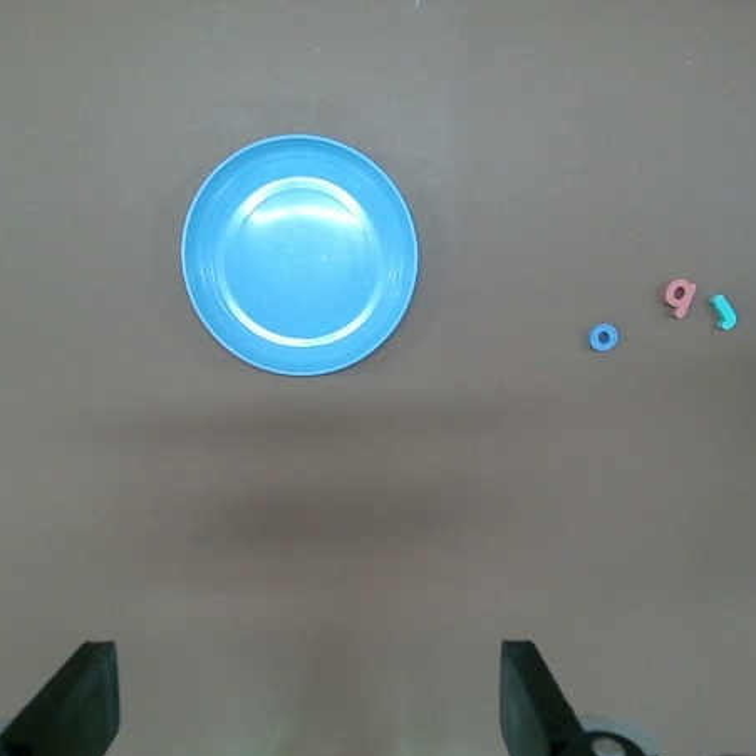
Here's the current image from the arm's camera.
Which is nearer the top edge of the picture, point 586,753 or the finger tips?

The finger tips are nearer the top of the picture than point 586,753.

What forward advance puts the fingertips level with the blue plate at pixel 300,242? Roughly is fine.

Looks like 41 cm.

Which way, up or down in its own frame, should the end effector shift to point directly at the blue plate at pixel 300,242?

Move the gripper up.

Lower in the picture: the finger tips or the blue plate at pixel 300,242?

In the picture, the finger tips appear lower than the blue plate at pixel 300,242.

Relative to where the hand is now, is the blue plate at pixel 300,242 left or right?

Pretty sure it's left.

